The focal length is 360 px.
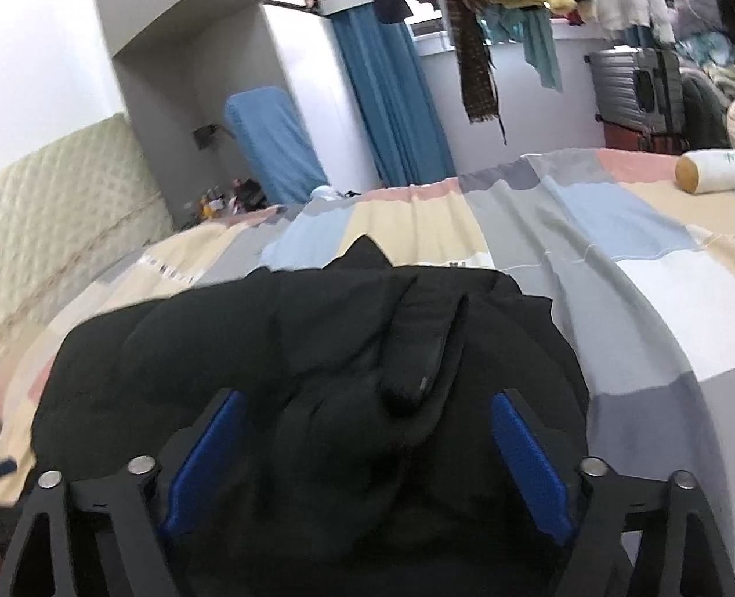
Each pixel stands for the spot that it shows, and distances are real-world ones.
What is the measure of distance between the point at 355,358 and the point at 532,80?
205.9 cm

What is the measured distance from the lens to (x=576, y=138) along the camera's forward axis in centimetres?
165.3

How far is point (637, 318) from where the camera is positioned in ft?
0.822

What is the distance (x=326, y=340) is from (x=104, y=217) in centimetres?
101.8

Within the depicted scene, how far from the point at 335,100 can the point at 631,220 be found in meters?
1.446

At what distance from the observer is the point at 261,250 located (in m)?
0.654

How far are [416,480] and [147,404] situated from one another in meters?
0.143

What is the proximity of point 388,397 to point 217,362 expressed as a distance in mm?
89

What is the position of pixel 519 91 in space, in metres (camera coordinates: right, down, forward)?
(0.842, -1.134, 1.593)

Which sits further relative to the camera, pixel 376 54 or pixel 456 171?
pixel 456 171

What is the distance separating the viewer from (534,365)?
0.156 metres

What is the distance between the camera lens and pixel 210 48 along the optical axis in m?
1.034

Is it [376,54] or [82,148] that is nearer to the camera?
[82,148]

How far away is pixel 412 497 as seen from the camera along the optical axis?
0.124 m

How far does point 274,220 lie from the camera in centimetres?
81.4

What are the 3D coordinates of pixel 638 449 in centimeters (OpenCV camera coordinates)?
(17.9, 10.0, 16.8)

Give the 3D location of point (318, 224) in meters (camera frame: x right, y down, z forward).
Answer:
(-0.094, -0.142, 0.665)

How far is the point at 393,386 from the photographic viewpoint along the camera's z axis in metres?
0.128

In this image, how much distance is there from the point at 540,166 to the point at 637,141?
1.205 m

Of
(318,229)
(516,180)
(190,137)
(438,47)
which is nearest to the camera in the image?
(516,180)

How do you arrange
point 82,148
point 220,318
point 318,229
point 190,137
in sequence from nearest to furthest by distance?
point 220,318
point 318,229
point 82,148
point 190,137

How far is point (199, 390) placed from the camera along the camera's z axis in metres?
0.160
